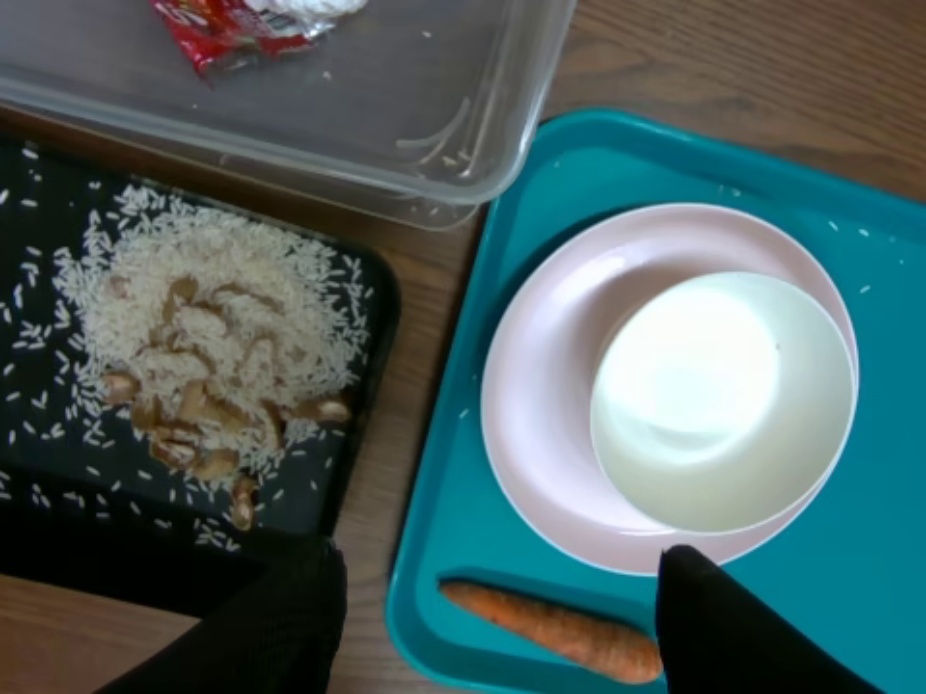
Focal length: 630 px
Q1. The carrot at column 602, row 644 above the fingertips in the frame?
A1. No.

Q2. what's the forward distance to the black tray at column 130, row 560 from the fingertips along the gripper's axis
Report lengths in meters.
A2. 0.163 m.

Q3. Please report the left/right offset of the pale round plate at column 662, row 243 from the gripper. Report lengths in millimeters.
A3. Looks like 75 mm right.

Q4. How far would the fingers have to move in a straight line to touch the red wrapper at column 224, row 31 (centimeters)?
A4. About 23.0 cm.

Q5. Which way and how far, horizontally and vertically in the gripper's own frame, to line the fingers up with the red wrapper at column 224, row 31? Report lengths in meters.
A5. The gripper should go 0.104 m left and 0.076 m up.

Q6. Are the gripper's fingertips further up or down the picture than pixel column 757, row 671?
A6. The gripper's fingertips are further up in the picture.

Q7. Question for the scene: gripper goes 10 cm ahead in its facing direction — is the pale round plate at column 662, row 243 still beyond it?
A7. Yes

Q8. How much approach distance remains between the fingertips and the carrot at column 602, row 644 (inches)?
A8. Approximately 6.1 in.

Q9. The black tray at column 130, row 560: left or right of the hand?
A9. That's left.

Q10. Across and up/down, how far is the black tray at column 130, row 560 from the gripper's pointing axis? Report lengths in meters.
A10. To center the black tray at column 130, row 560 on the tool axis, the gripper moves 0.188 m left and 0.162 m down.

